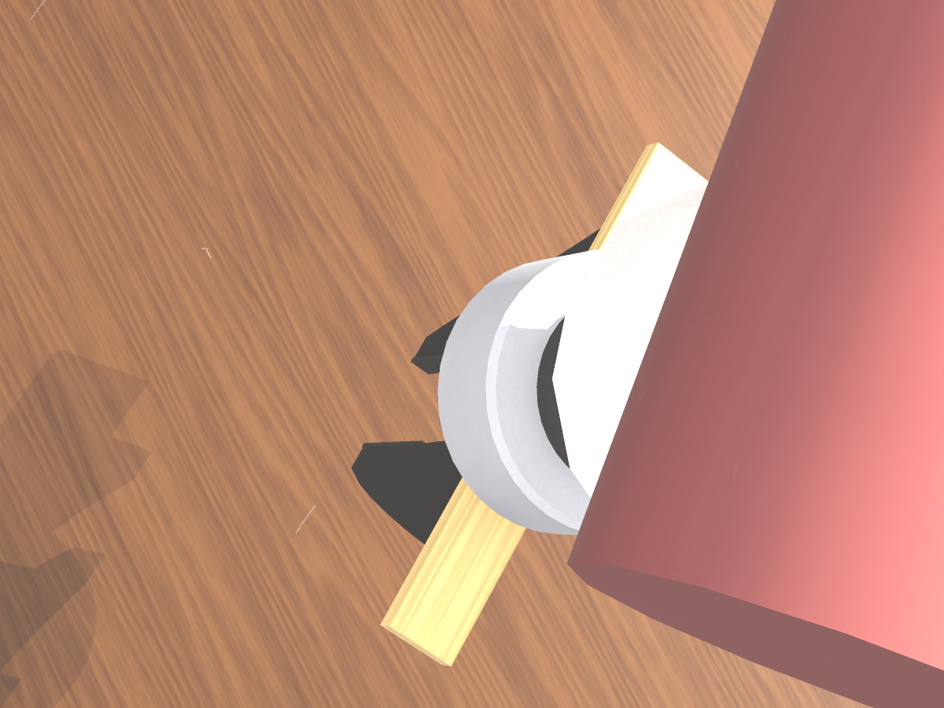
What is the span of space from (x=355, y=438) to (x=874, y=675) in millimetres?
327

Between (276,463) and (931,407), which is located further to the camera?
(276,463)

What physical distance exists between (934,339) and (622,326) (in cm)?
8.4

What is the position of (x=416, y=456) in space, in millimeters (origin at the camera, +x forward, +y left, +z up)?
(514, 13, -24)

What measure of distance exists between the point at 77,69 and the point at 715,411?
392 mm

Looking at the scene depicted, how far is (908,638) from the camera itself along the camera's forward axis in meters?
0.300

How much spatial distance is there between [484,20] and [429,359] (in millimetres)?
163

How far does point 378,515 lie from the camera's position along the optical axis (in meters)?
0.646

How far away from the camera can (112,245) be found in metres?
0.660

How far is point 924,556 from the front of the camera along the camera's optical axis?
0.302m

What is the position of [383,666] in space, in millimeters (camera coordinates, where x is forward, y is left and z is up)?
(638, 25, -90)

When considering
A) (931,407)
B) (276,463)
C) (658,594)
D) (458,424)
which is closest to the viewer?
(931,407)

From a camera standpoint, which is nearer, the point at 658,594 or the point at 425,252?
the point at 658,594

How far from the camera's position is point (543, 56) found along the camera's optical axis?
67.1 centimetres

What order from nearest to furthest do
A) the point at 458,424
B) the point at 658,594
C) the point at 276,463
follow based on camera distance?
1. the point at 658,594
2. the point at 458,424
3. the point at 276,463

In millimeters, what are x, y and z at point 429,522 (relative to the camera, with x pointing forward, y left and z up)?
(479, 9, -36)

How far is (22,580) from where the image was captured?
642 millimetres

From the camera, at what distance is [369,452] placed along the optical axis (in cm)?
54.3

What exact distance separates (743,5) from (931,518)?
0.394 metres

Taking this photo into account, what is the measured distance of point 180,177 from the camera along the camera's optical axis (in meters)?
0.664

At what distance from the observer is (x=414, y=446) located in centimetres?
52.0

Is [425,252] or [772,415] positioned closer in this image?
[772,415]

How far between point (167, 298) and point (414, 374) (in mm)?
77
